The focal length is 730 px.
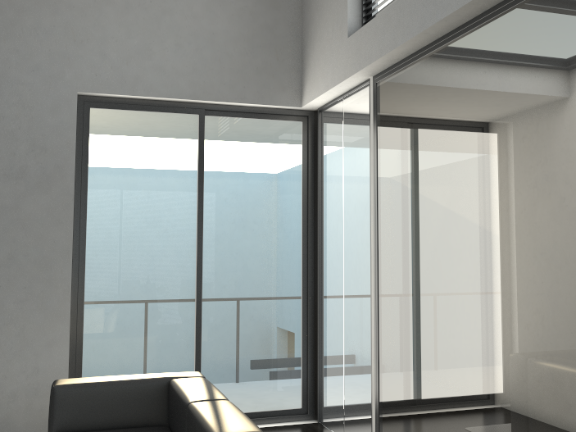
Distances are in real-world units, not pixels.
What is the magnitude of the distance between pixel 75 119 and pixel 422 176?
2901 millimetres

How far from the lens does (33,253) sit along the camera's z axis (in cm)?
568

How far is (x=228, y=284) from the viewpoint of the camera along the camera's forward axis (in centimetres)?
622

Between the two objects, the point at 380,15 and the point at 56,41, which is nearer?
the point at 380,15

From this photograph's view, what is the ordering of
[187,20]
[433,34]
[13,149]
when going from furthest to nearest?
[187,20], [13,149], [433,34]

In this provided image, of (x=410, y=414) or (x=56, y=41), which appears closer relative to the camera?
(x=410, y=414)

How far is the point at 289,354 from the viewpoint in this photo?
633 cm

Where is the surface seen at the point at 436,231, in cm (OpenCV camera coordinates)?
(87, 9, 423)

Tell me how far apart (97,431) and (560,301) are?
2795 mm

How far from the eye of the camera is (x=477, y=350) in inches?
149

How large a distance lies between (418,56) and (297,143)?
213cm

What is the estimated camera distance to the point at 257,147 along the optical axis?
6.34 metres

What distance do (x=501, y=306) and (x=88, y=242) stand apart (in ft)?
11.6

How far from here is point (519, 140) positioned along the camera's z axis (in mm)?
3422

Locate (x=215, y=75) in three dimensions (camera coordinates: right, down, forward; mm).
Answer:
(-613, -1183, 6134)

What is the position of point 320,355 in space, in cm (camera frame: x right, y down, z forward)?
(28, 118, 623)

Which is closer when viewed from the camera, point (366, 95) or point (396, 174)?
point (396, 174)

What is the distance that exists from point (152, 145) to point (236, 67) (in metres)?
0.97

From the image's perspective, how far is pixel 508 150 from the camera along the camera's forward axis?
138 inches

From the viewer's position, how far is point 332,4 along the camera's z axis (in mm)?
5599

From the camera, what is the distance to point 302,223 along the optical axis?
6.42m

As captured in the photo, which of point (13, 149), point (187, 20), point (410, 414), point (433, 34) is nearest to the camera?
point (433, 34)

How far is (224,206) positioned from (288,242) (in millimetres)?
644
